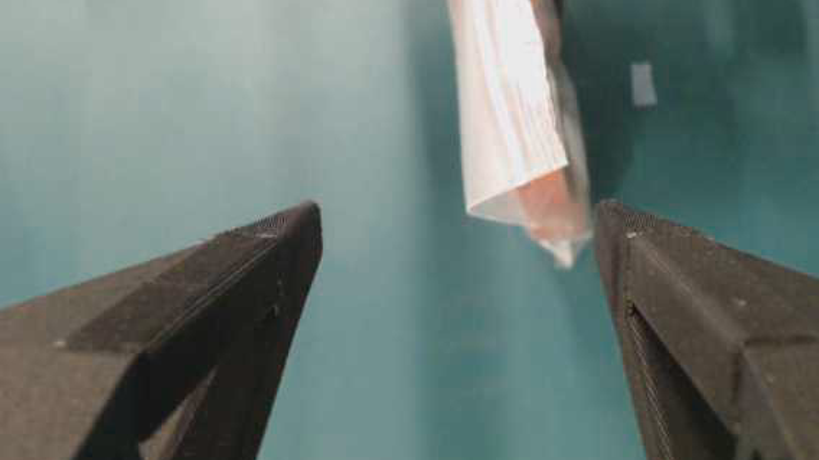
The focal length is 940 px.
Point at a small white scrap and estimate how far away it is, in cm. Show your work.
Location: (643, 84)
Edges: (641, 62), (644, 108)
Size in pixels = sqrt((644 - 641)^2 + (108 - 62)^2) = 46 px
Physical size ≈ 2.0 cm
Depth = focal length * physical size / size in pixels = 940 * 2.0 / 46 = 40.9 cm
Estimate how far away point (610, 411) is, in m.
0.36
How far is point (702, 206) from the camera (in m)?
0.38
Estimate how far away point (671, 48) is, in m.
0.39
